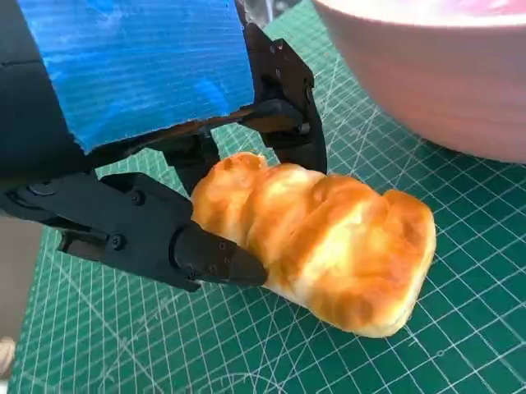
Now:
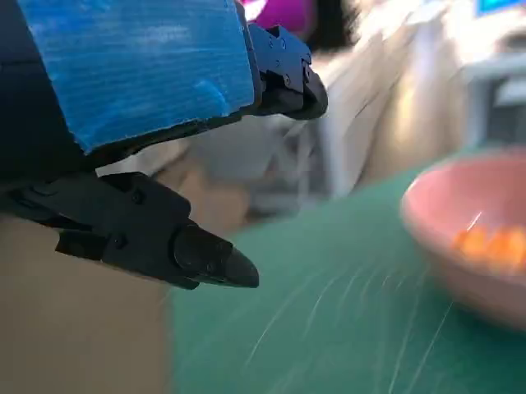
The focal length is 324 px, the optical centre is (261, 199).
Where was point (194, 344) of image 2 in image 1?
[51, 284]
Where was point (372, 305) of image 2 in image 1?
hidden
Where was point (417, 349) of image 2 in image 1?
hidden
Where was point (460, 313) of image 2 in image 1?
[440, 170]
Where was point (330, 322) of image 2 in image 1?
hidden
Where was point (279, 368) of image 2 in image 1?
[143, 309]
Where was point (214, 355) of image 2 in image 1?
[69, 297]
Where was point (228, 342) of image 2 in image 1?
[89, 276]
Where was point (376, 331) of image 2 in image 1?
hidden
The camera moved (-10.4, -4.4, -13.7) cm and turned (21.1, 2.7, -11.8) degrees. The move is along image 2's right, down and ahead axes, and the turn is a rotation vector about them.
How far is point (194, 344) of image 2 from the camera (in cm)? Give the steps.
In image 1: (51, 284)
Lens distortion: small
With the camera's turn undone = (51, 284) rotated by (-21.1, -2.7, 11.8) degrees = (-38, 377)
Disparity in x = -38 - 194 = -232 px
Pixels from centre = -38 - 261 = -299 px
Depth = (focal length × move right - pixels from centre × move ahead) / disparity = (324 × (-10.4) - (-299) × (-13.7)) / (-232) = (-3369.6 - 4096.3) / (-232) = -7465.9 / (-232) = 32.2 cm
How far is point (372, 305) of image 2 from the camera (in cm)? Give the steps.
In image 1: hidden, so can't triangulate
Depth ≈ 31.4 cm
